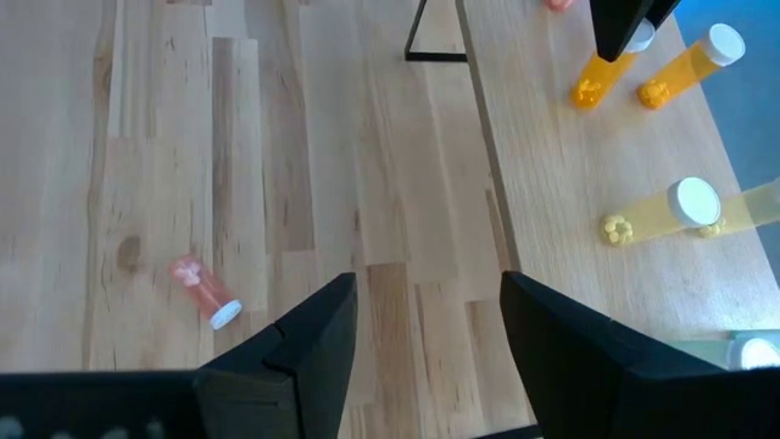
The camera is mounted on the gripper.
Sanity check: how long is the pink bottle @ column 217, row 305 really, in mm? 69
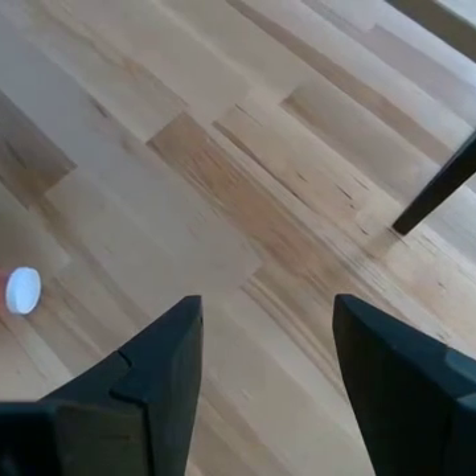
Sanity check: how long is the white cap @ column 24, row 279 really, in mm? 27
